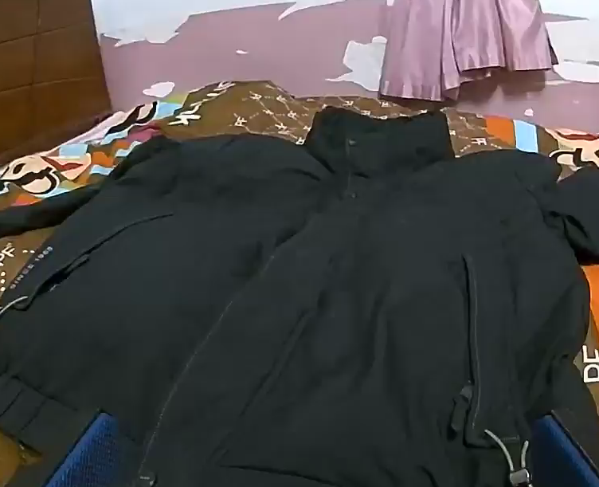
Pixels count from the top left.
Q1. Find the distance between the surface at (495, 1) and the surface at (542, 210).
(A) 2009mm
(B) 461mm
(C) 962mm
A1. C

Q2. Determine the distance from the surface at (338, 90) to the surface at (162, 85).
(A) 826mm
(B) 572mm
A2. B

Q3. camera to the surface at (338, 90) distance pls
(A) 892mm
(B) 1371mm
(C) 2108mm
(D) 580mm
A3. B

Q4. Camera-to-surface at (212, 290) range?
(A) 317mm
(B) 1047mm
(C) 576mm
(D) 175mm
A4. A

